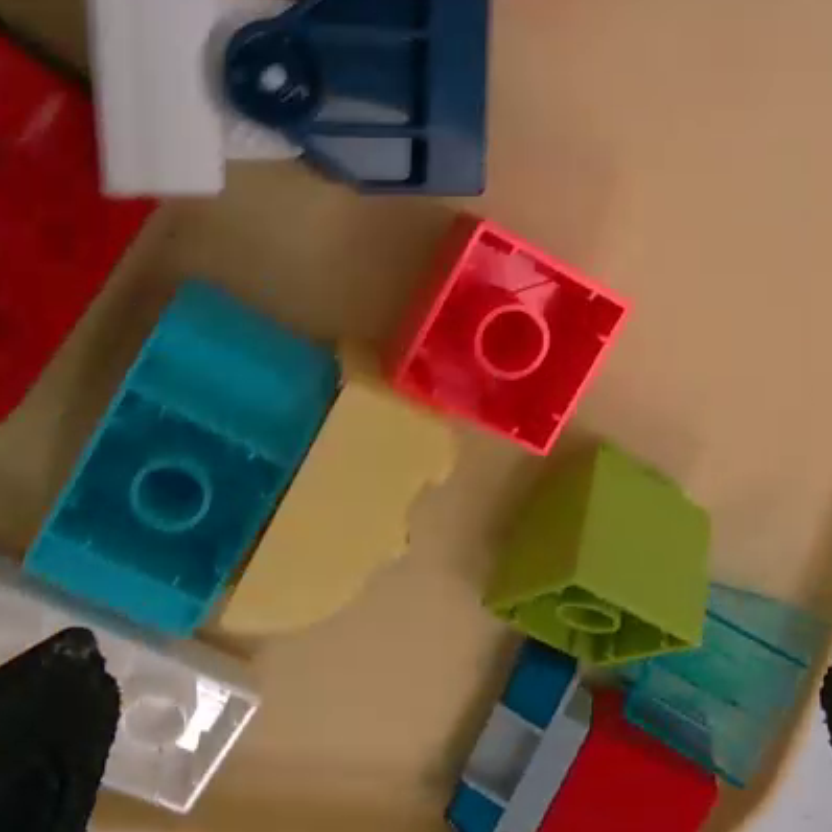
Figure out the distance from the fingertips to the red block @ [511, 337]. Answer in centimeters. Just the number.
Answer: 7.2
